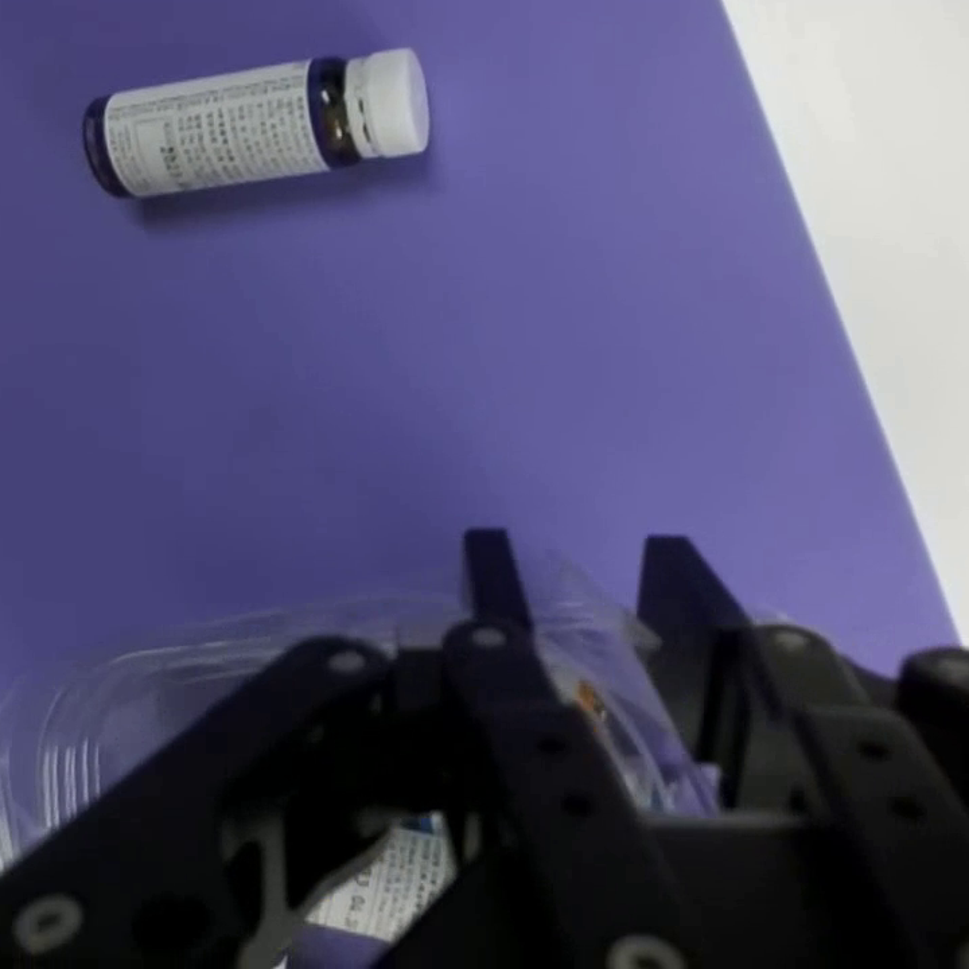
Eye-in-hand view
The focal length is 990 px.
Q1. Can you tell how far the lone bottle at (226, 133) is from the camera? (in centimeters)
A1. Roughly 22.3cm.

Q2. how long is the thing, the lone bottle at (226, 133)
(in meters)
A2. My estimate is 0.081m.

